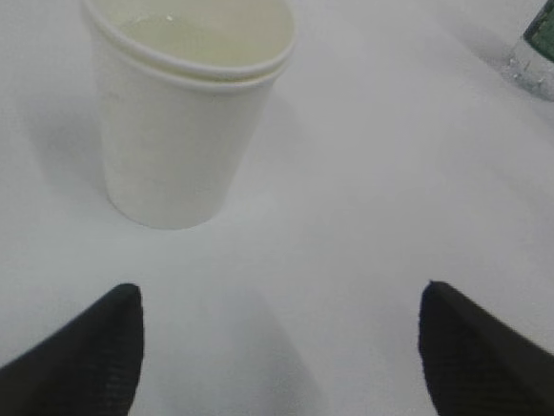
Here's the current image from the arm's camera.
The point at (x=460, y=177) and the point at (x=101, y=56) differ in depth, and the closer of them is the point at (x=101, y=56).
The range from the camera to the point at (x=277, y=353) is 165 mm.
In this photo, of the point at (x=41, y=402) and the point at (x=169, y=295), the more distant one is the point at (x=169, y=295).
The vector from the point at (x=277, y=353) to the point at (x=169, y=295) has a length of 43 mm.
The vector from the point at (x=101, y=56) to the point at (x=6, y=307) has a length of 85 mm.
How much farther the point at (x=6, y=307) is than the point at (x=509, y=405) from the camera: 74 mm.
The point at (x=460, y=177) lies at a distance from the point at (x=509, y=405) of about 206 mm.
